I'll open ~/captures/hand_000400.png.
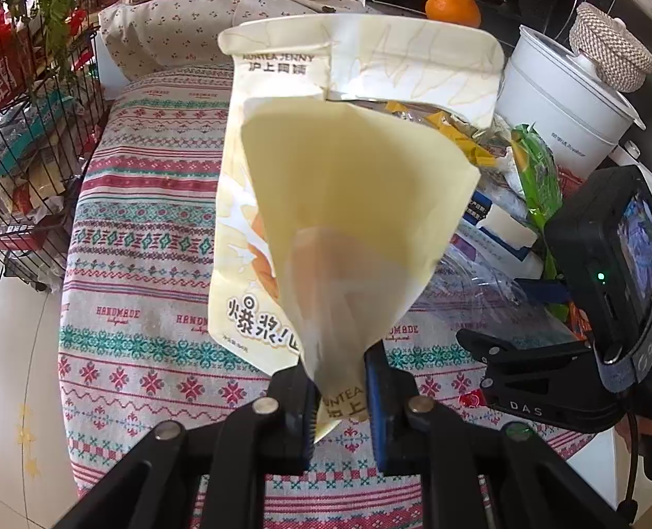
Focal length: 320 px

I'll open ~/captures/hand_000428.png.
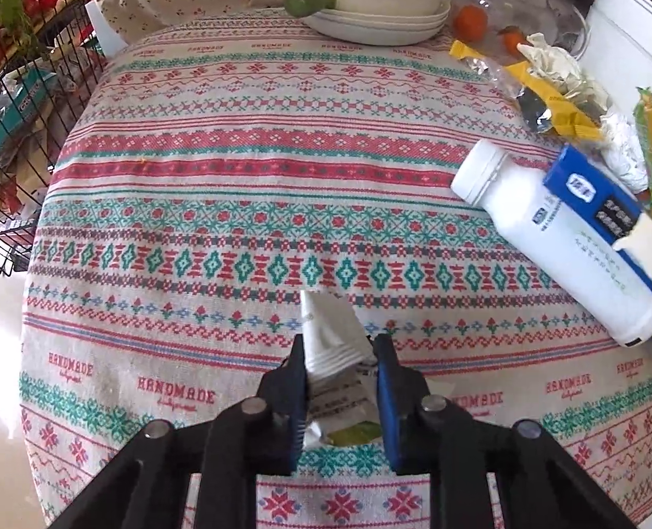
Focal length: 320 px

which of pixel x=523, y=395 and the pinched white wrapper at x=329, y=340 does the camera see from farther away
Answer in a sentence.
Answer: Pixel x=523, y=395 is further away.
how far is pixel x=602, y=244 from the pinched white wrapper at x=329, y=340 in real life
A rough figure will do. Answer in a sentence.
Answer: I get 15 cm.
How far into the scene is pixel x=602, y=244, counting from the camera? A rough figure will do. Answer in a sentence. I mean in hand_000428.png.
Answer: I'd estimate 12 cm.
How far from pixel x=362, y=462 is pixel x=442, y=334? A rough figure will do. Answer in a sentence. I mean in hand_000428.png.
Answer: That's roughly 7 cm.
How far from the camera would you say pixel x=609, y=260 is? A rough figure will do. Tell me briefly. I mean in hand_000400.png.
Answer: 9 cm from the camera.
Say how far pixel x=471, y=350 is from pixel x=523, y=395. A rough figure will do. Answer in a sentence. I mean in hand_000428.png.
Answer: I get 4 cm.
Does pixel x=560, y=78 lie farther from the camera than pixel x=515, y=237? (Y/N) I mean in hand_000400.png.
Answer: Y
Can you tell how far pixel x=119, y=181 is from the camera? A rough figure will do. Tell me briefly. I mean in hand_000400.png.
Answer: Roughly 26 cm.
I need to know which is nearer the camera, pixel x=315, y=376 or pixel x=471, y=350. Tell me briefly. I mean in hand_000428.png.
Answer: Closer: pixel x=315, y=376
